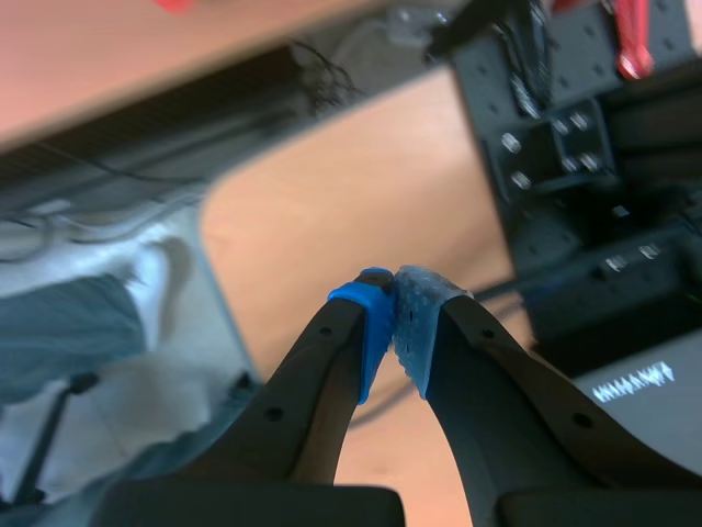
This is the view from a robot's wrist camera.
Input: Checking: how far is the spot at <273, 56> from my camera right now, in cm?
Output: Looks like 47.6 centimeters.
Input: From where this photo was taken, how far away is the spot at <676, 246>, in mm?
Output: Depth: 373 millimeters.
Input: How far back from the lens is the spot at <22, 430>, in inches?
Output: Maybe 42.1 inches.
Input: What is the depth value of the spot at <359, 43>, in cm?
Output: Approximately 97.3 centimeters.
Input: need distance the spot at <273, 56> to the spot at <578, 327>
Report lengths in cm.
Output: approx 41.9 centimeters
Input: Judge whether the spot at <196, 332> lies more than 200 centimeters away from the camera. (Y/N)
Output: N.
